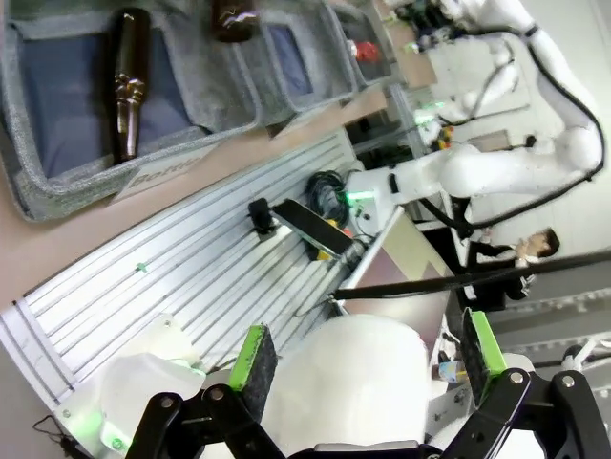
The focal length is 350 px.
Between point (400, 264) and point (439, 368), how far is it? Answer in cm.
44.2 cm

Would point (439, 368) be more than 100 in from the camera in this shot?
no

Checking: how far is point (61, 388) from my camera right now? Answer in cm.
33.8 cm

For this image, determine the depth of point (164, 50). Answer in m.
0.382 m

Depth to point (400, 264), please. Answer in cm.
105.4 cm

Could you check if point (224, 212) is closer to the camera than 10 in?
no

